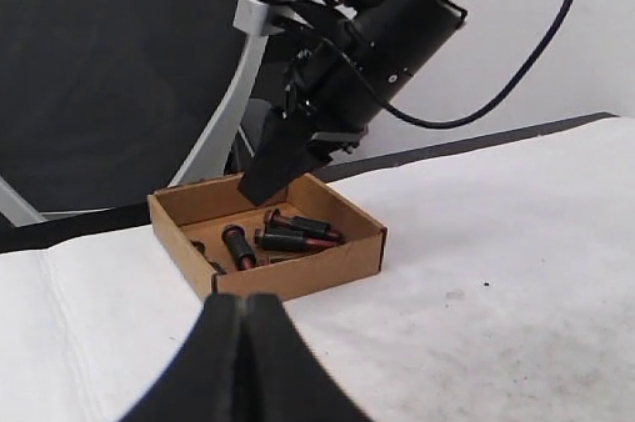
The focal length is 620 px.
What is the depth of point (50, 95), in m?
0.790
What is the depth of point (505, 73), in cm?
99.8
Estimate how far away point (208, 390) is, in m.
0.081
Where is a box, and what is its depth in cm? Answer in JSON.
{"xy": [194, 211], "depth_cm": 59.3}
